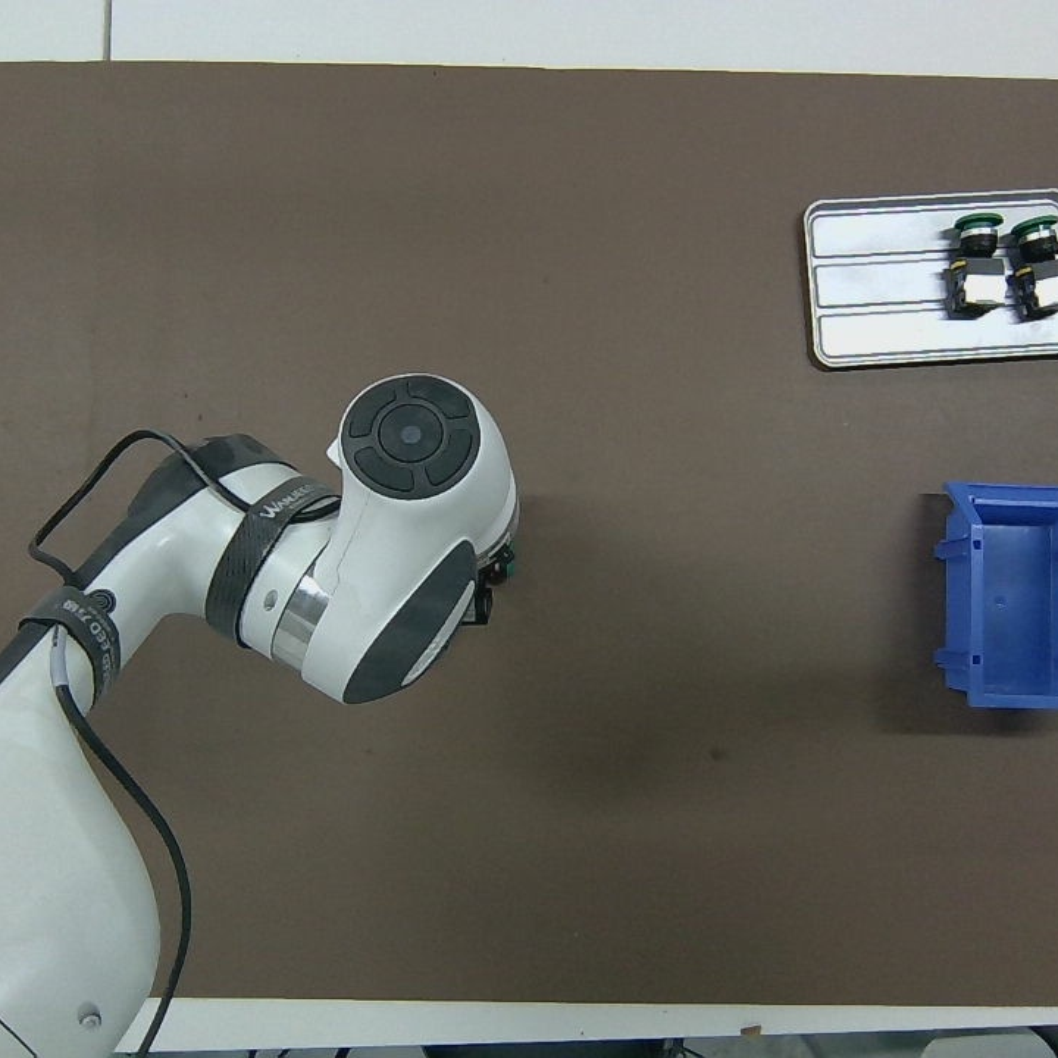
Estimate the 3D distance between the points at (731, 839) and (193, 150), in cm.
75.0
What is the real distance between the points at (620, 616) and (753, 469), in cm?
16.8
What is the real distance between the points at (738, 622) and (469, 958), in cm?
35.3
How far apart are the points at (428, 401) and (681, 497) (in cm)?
39.3
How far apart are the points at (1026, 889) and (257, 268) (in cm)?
83.3
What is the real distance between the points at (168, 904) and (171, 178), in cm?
61.5
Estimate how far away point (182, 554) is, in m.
0.52
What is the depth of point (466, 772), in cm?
83.9
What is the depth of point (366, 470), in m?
0.49
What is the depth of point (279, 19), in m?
0.89
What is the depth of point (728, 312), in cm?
87.4
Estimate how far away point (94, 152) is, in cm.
87.8
